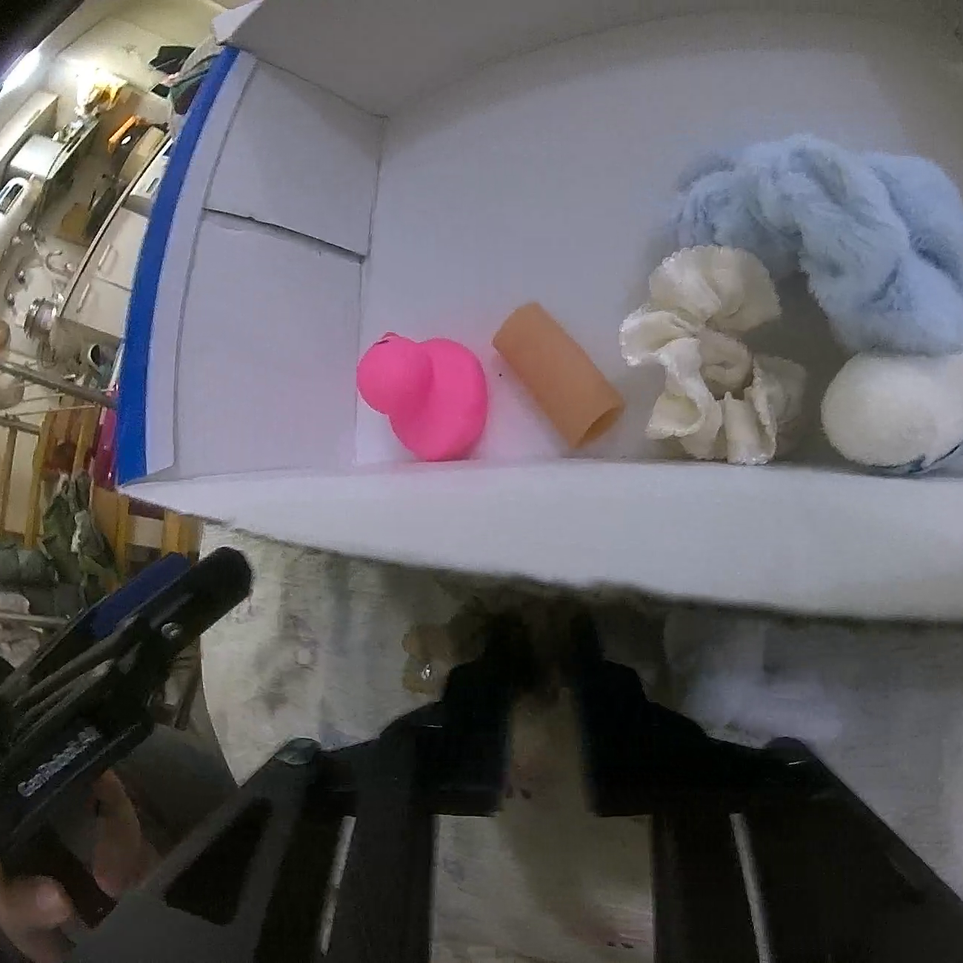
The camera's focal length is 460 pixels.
[request] Counting the cream scrunchie and the orange foam cylinder seen at column 558, row 375, how many lie further right in the image than the orange foam cylinder seen at column 558, row 375: none or one?
[reply] One.
[request] Which is horizontally closer to the image's right edge, the pink rubber duck or the cream scrunchie?
[reply] The cream scrunchie.
[request] Which way do you tap the orange foam cylinder seen at column 558, row 375, right or left in this view, to open the gap between it and the white pompom?
[reply] Left.
[request] Suppose one were moved onto the camera's line of sight to the other, both keeping their distances. Which of the cream scrunchie or the orange foam cylinder seen at column 558, row 375 would be blocked?
[reply] The orange foam cylinder.
[request] Rotating the image by a full turn, which half holds the white pompom, right or left?
[reply] Right.
